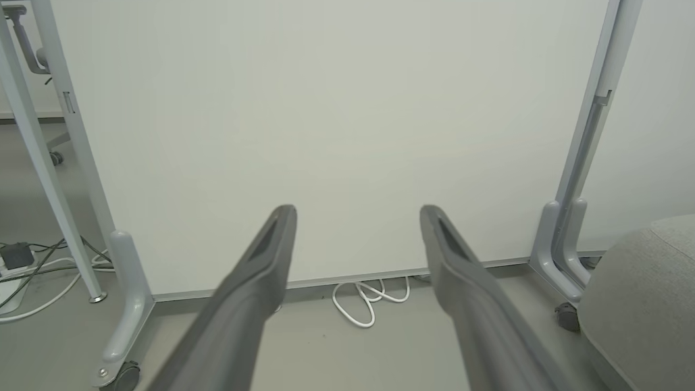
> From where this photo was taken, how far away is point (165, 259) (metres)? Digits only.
0.718
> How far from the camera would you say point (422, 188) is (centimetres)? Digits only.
71.1
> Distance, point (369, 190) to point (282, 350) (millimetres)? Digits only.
385
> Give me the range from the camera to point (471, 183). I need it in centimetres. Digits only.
71.9
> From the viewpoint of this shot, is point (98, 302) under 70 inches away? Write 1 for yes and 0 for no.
1
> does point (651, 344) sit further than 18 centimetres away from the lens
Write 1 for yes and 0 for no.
1
